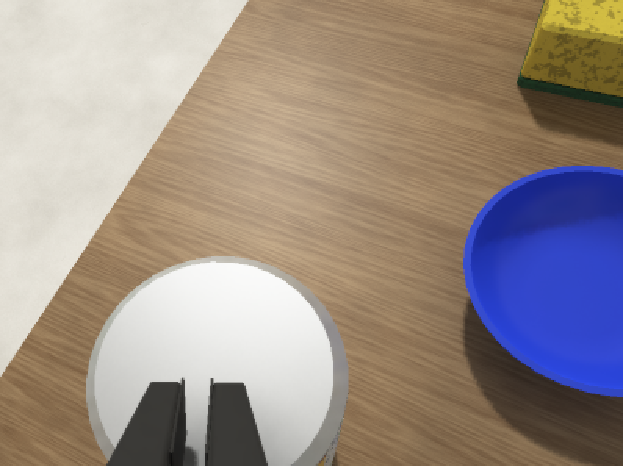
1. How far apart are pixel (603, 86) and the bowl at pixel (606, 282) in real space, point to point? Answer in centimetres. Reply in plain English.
As the crow flies, pixel (603, 86) to the bowl at pixel (606, 282) is 10.5 cm.
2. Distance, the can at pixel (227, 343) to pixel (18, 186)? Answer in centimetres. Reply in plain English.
Measured point to point, the can at pixel (227, 343) and pixel (18, 186) are 22.9 cm apart.
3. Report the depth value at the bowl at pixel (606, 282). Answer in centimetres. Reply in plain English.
The bowl at pixel (606, 282) sits 28.1 cm from the camera.
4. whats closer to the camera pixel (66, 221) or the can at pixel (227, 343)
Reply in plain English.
Out of pixel (66, 221) and the can at pixel (227, 343), closest to the camera is the can at pixel (227, 343).
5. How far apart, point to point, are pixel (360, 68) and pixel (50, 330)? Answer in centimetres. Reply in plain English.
A string stretched from pixel (360, 68) to pixel (50, 330) would measure 22.7 cm.
